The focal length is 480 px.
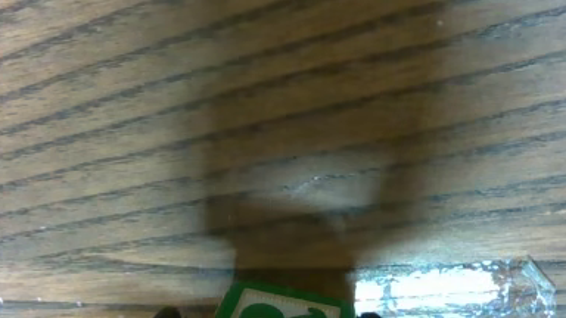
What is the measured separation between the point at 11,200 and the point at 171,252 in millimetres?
43

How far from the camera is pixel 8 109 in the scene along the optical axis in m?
0.11

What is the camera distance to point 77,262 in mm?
122

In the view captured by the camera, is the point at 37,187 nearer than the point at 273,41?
No

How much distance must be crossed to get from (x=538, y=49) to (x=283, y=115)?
0.162 feet

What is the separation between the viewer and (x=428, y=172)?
0.323 feet

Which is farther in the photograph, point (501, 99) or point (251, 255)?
point (251, 255)

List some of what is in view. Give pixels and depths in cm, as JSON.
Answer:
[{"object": "table", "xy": [37, 75], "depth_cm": 10.5}]

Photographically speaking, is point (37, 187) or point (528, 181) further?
point (37, 187)

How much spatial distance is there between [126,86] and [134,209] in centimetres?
3.0

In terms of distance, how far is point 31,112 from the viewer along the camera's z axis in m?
0.11

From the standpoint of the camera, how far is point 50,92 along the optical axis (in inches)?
4.17

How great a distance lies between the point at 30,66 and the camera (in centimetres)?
10.5

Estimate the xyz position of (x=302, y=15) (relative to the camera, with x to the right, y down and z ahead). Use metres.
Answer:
(0.004, -0.027, 0.092)

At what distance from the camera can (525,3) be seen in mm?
85

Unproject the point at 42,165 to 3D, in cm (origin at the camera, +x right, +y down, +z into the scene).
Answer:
(-5.7, 0.2, 11.3)

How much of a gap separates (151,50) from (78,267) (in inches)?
2.40

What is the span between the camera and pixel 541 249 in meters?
0.10
